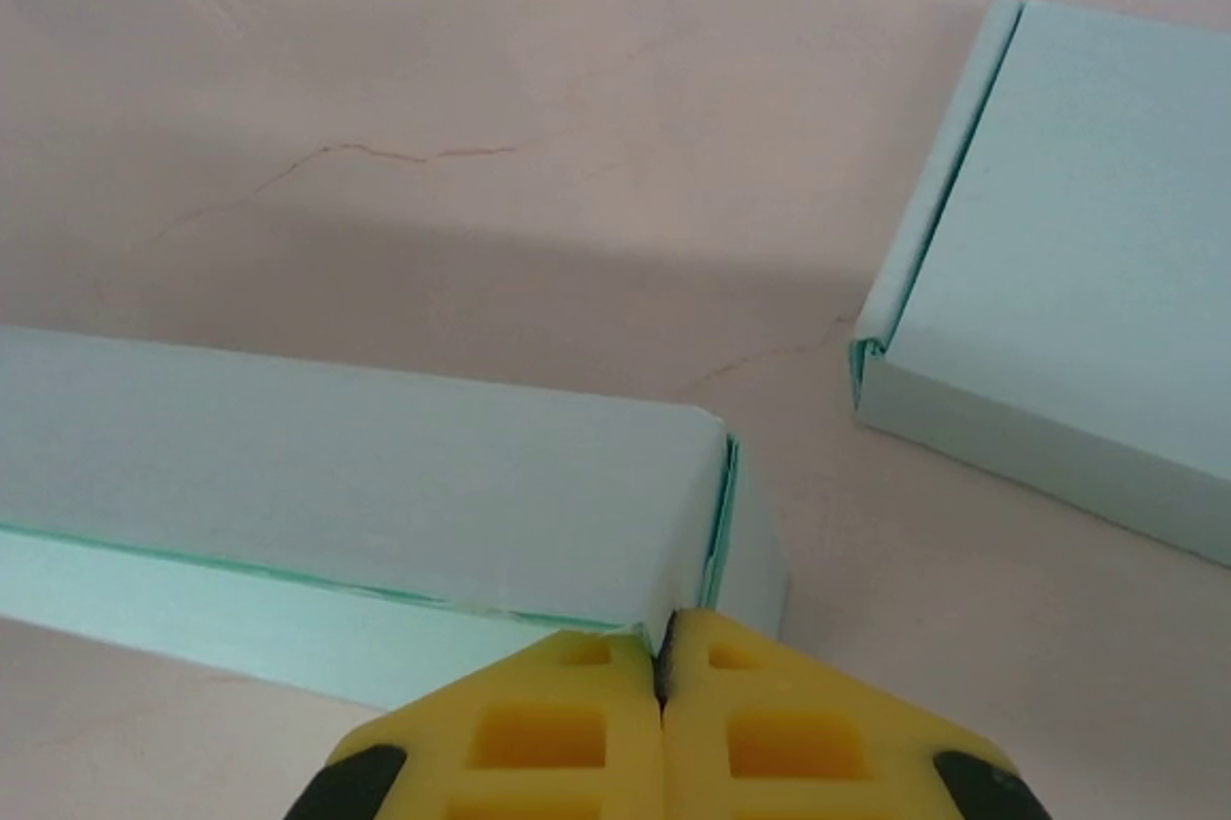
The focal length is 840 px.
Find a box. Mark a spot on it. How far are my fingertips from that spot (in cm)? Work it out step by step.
Where the fingertips would meet: pixel (668, 659), depth ≈ 9.4 cm
Box: pixel (1102, 316), depth ≈ 16.4 cm
Forward = object depth - fingertip depth = 16.4 - 9.4 = 7.0 cm
Right of the fingertips ≈ 8.6 cm
Down from the fingertips ≈ -4.2 cm
Distance = sqrt(forward^2 + right^2 + down^2) = sqrt(7.0^2 + 8.6^2 + (-4.2)^2) = 11.9 cm
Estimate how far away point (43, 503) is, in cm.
10.7
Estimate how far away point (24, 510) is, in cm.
10.6
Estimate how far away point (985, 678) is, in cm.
17.9
